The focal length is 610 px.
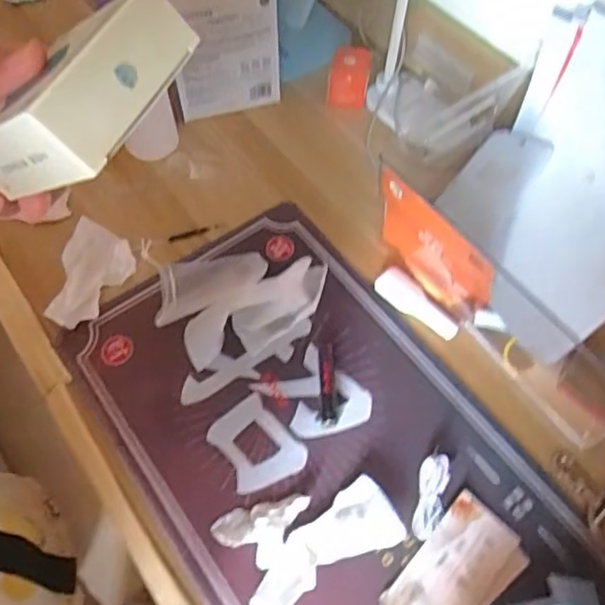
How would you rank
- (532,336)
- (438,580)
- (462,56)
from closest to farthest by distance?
(438,580) → (532,336) → (462,56)

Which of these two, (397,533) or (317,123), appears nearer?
(397,533)

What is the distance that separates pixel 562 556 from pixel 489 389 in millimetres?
149

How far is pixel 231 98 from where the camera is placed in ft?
2.40

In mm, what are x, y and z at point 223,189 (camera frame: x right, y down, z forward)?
(-90, -129, 682)

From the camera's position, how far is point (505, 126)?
0.66 meters

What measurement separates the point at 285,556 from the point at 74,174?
0.42 metres

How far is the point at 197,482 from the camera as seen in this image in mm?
554

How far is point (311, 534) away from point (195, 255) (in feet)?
1.00

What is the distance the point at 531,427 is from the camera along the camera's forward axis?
578mm

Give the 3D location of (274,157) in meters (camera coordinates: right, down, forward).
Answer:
(-0.034, -0.176, 0.731)

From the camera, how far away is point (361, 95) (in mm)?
740

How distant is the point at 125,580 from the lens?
43.30 inches

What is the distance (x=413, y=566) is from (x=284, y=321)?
24.2 cm

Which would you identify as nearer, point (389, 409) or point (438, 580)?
point (438, 580)

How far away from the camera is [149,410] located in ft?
1.92

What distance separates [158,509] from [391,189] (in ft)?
1.16

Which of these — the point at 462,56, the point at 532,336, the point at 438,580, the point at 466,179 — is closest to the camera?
the point at 438,580

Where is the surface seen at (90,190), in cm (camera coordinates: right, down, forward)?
(-24.2, -12.8, 68.9)

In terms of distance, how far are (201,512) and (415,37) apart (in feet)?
1.88

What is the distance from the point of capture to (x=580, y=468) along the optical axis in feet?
1.83

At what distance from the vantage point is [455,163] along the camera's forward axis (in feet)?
2.25

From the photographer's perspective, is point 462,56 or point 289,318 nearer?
point 289,318
